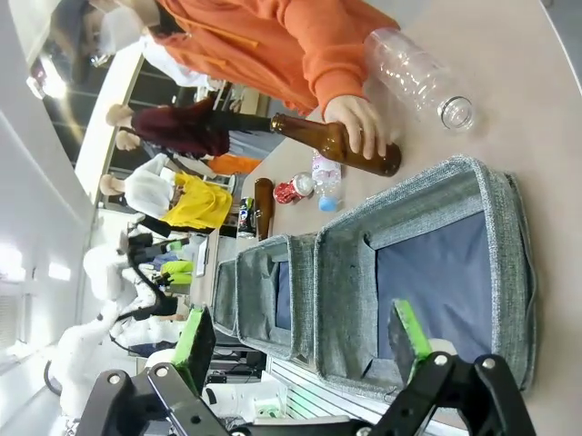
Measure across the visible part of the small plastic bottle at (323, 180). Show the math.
True size ≈ 5.1 cm
Edges: (313, 180), (340, 180)
Size in pixels = 340 - 313 = 27 px
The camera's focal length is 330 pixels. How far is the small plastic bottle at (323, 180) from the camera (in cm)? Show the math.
Depth = focal length * true size / size in pixels = 330 * 5.1 / 27 = 62.3 cm
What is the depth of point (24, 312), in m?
2.43
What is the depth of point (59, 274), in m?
3.57
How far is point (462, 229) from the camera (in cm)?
33.1
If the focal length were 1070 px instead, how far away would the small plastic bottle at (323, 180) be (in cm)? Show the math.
Depth = focal length * true size / size in pixels = 1070 * 5.1 / 27 = 202.1 cm
